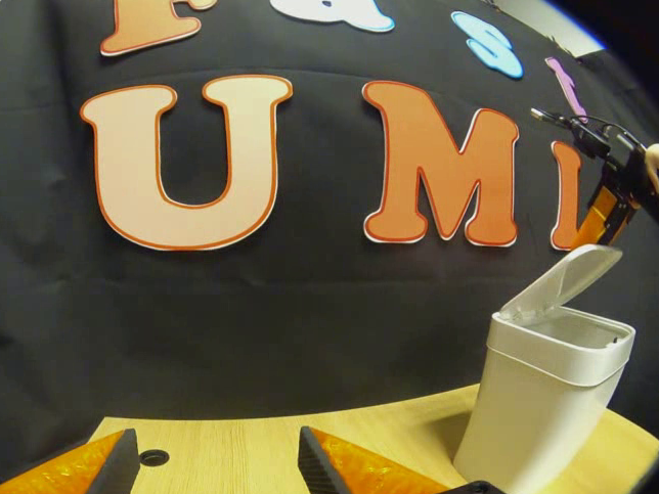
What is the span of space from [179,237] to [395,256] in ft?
1.141

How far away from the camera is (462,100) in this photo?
1.808ft

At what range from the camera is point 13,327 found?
0.978ft

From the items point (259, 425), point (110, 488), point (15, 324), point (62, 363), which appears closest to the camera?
point (110, 488)

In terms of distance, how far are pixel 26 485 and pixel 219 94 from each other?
0.522 meters

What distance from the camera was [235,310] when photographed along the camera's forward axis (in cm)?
48.3

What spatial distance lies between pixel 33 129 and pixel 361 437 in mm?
833

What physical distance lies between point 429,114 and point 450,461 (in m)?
0.668

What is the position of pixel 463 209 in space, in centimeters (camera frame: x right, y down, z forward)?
(25.6, -8.6, 58.2)

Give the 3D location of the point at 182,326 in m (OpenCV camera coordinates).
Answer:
(-0.228, 0.142, 0.462)

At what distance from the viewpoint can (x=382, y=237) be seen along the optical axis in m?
0.536

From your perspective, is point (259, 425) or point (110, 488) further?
point (259, 425)

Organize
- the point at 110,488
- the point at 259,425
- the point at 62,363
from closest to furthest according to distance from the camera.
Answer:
the point at 110,488 → the point at 62,363 → the point at 259,425

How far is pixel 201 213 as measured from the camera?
0.440m

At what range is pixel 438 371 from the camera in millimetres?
652

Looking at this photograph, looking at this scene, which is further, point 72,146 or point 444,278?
point 444,278

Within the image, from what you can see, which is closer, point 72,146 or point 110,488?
point 110,488

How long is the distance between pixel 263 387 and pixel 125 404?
0.881 feet

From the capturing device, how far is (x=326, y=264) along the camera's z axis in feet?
1.684

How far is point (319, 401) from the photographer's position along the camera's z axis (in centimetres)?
57.0

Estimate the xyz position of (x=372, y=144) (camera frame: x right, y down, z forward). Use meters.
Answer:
(0.080, -0.186, 0.508)

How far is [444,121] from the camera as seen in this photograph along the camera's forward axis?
543 mm

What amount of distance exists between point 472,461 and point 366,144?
58.4 centimetres
